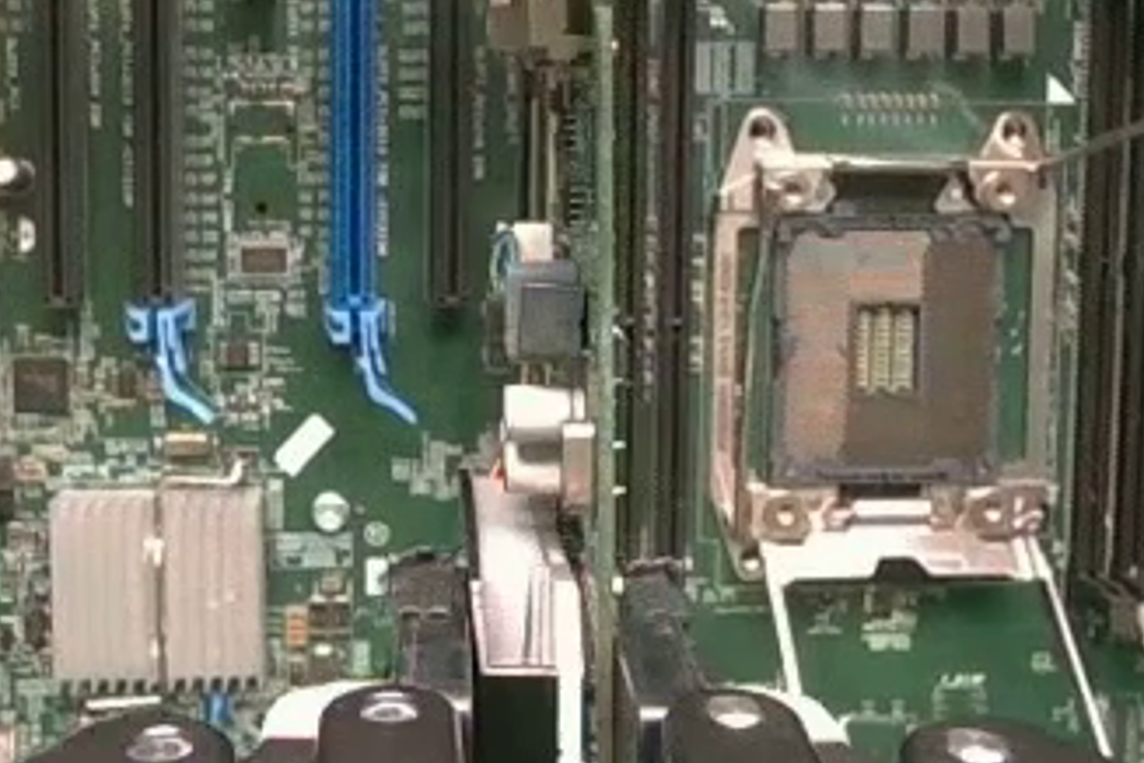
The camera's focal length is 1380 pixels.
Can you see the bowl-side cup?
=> no
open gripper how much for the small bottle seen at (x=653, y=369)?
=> I don't see any small bottle in this image.
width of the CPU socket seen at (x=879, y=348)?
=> Side to side, the width of the CPU socket seen at (x=879, y=348) is about 3.0 inches.
